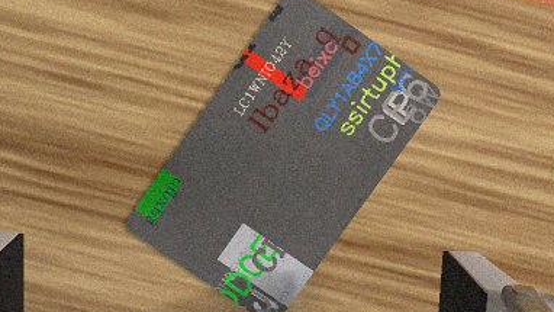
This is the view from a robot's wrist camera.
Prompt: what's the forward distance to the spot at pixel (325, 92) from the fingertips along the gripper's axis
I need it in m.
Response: 0.03

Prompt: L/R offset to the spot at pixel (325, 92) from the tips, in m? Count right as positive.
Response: 0.03

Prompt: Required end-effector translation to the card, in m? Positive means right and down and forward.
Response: (0.01, -0.03, 0.03)

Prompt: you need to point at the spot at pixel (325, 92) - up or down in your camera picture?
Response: up

